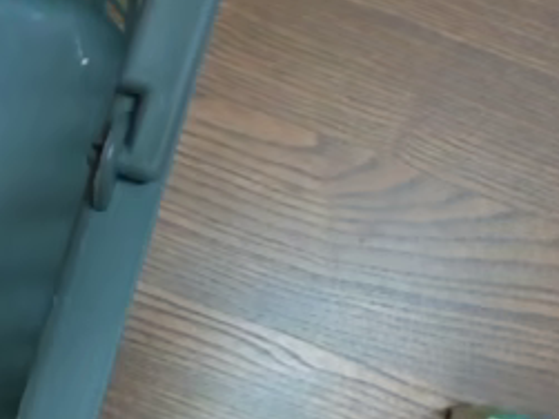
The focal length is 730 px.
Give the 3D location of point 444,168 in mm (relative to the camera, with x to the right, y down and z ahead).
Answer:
(101, -24, 471)

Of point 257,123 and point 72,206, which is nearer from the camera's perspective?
point 72,206

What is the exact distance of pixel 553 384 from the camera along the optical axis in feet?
1.510

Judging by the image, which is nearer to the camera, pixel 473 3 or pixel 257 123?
pixel 257 123

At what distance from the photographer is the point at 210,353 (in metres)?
0.425

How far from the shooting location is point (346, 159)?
1.512 feet

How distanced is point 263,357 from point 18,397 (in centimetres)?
14.4

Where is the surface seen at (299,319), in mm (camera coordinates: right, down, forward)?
(11, 67, 439)

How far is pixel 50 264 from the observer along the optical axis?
390 mm

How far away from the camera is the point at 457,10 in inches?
19.34

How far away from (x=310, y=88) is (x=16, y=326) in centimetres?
22.9

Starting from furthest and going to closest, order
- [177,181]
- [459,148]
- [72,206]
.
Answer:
[459,148]
[177,181]
[72,206]

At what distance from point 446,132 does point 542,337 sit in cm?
14.1

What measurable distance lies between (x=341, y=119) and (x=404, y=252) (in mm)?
91

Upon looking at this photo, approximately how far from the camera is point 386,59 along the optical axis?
1.565ft

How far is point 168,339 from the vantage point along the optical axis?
16.62 inches

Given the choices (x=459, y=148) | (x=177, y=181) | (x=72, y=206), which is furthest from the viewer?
(x=459, y=148)

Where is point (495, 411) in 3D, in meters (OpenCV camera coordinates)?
(0.128, 0.121, 0.439)

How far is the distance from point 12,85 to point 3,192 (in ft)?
0.202

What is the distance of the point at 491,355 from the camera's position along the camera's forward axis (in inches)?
17.96

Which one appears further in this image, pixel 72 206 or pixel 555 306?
pixel 555 306

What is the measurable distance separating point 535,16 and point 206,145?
0.759 feet

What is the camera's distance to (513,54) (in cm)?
49.3
